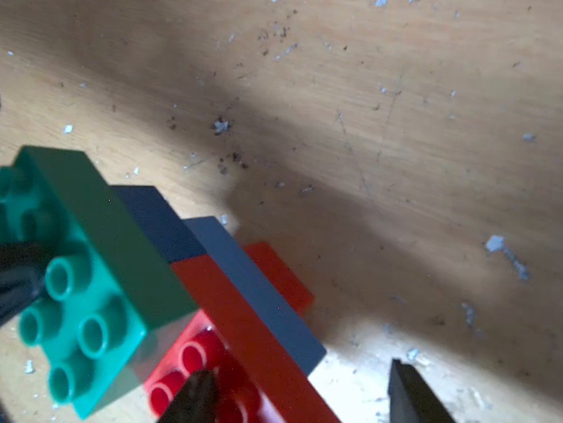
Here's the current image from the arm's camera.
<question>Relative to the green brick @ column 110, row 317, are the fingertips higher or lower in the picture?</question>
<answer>lower</answer>
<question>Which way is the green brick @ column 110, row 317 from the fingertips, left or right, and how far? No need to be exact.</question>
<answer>left: 0.04 m</answer>
